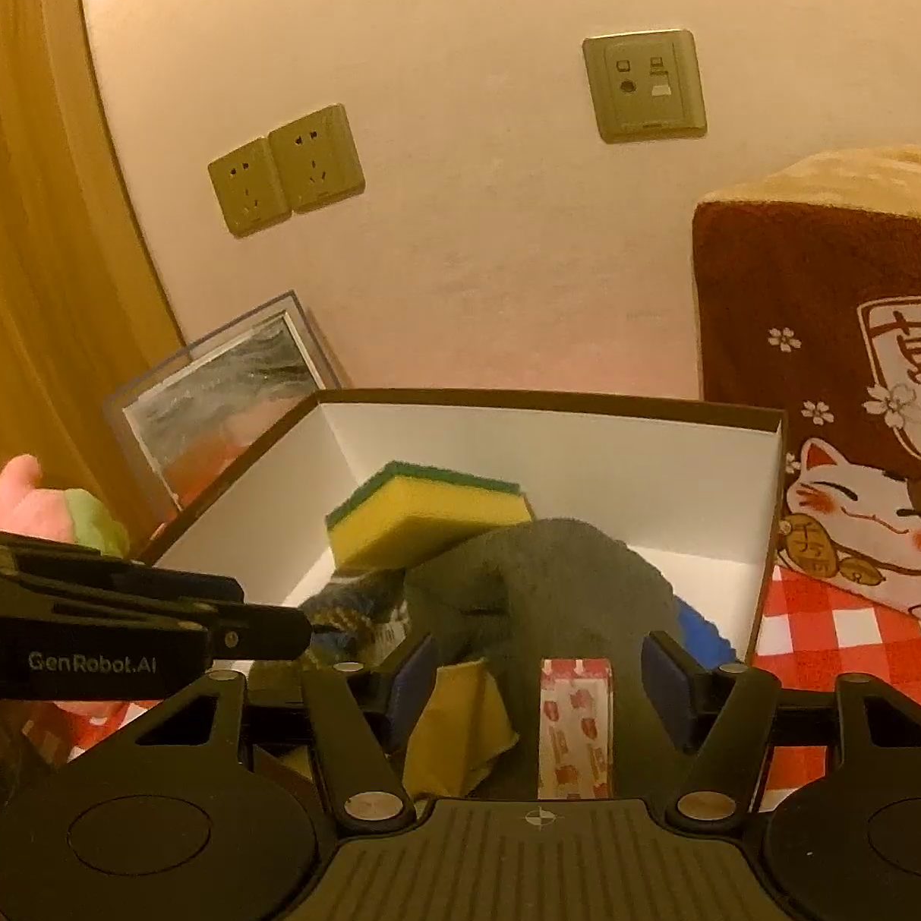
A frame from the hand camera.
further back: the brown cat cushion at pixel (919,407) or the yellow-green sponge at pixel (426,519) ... yellow-green sponge
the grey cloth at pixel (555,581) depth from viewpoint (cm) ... 28
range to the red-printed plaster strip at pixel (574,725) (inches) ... 9
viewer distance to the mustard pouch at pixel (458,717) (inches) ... 10
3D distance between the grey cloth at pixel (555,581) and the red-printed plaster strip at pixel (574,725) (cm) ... 8
